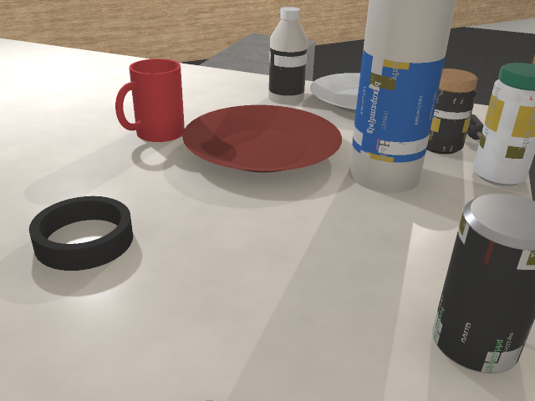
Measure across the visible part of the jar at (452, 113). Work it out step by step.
True span ~ 11.0 cm
Edges: (444, 154), (461, 70)
Span in pixels = sqrt((461 - 444)**2 + (154 - 70)**2) = 86 px
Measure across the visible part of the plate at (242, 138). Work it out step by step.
True span ~ 20.7 cm
Edges: (183, 138), (341, 138)
Span in pixels = 341 - 183 = 158 px
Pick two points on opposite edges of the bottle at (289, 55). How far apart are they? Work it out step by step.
True span ~ 5.7 cm
Edges: (270, 54), (306, 56)
Span in pixels = sqrt((306 - 270)**2 + (56 - 54)**2) = 36 px
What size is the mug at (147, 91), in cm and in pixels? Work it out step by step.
True span ~ 11.5 cm
Edges: (146, 59), (151, 141)
Span in pixels = sqrt((151 - 146)**2 + (141 - 59)**2) = 82 px
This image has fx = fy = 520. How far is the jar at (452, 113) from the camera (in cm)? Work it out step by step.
Depth = focal length * true span / span in pixels = 520 * 11.0 / 86 = 66.5 cm
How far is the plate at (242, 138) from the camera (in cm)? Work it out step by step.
Depth = focal length * true span / span in pixels = 520 * 20.7 / 158 = 68.1 cm
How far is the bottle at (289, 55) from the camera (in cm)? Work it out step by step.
Depth = focal length * true span / span in pixels = 520 * 5.7 / 36 = 82.3 cm
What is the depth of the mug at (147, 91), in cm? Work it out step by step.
Depth = focal length * true span / span in pixels = 520 * 11.5 / 82 = 72.9 cm
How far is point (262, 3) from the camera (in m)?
3.603
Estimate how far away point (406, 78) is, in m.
0.548
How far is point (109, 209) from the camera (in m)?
0.543
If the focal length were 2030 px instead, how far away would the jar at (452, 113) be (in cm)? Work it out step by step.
Depth = focal length * true span / span in pixels = 2030 * 11.0 / 86 = 259.7 cm
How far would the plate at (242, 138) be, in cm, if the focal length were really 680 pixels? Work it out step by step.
Depth = focal length * true span / span in pixels = 680 * 20.7 / 158 = 89.1 cm
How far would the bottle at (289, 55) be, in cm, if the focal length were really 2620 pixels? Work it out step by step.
Depth = focal length * true span / span in pixels = 2620 * 5.7 / 36 = 414.8 cm
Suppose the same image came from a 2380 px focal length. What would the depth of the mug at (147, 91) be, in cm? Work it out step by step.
Depth = focal length * true span / span in pixels = 2380 * 11.5 / 82 = 333.8 cm
